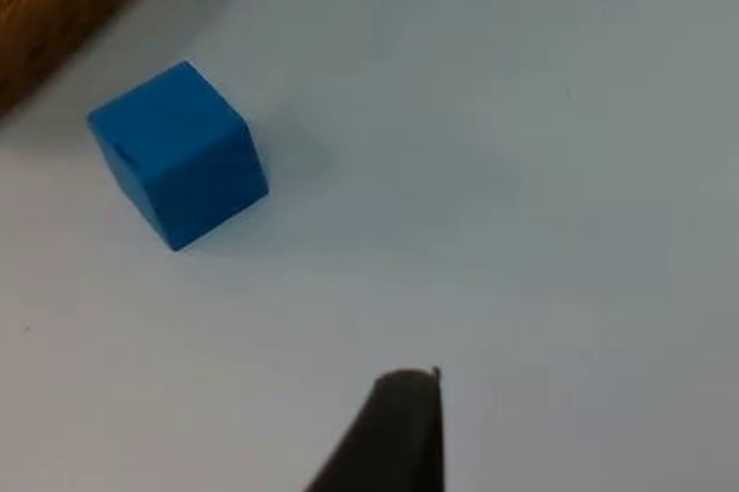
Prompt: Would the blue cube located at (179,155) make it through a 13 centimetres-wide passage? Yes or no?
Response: yes

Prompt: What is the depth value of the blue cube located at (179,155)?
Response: I'd estimate 17.8 inches.

